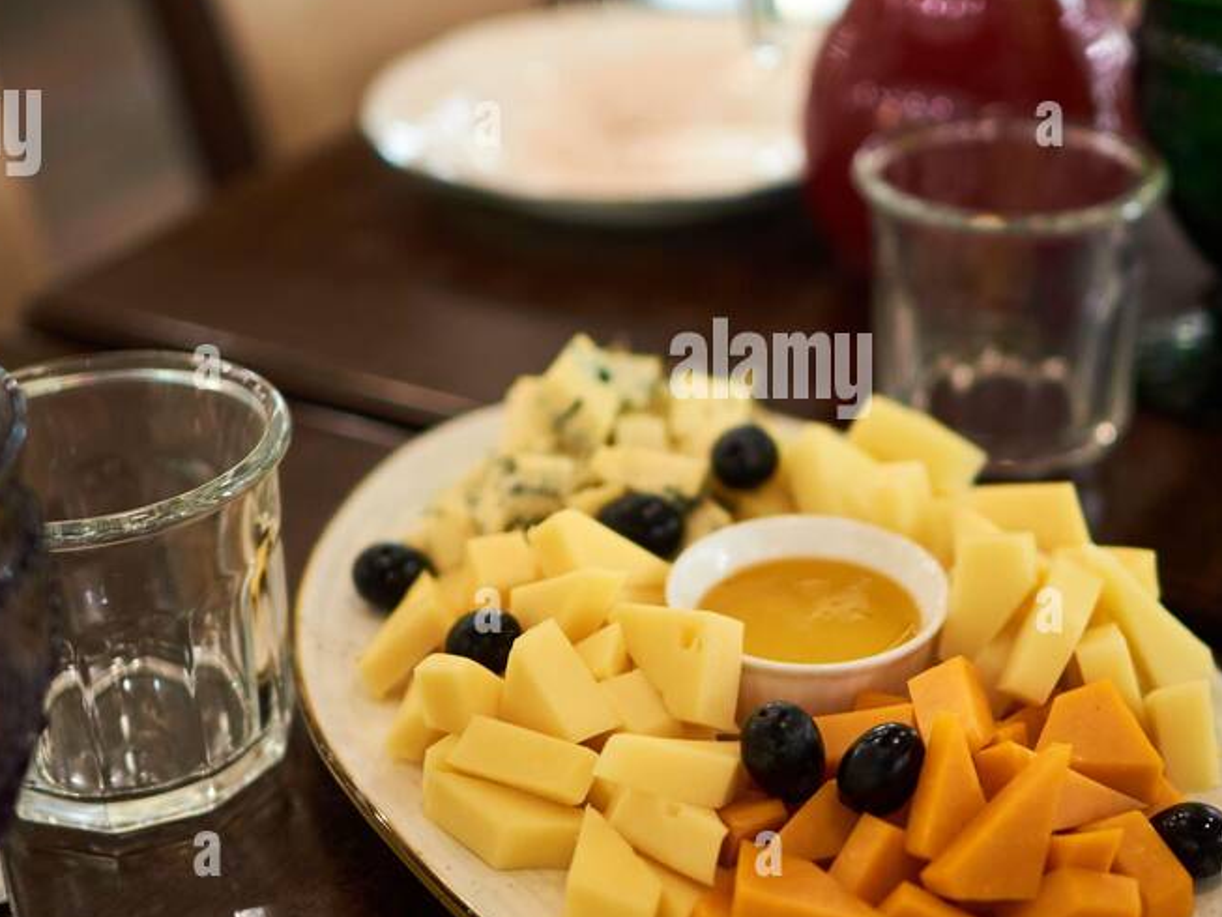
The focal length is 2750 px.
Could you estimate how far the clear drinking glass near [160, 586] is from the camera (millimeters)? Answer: 713mm
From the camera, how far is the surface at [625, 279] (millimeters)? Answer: 1004mm
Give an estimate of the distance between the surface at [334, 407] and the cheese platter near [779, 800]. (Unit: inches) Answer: 12.0in
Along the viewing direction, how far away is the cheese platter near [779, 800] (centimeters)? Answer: 67.4cm
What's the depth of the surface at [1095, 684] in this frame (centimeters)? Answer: 69.5cm
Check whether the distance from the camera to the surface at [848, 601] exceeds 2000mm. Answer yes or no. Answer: no
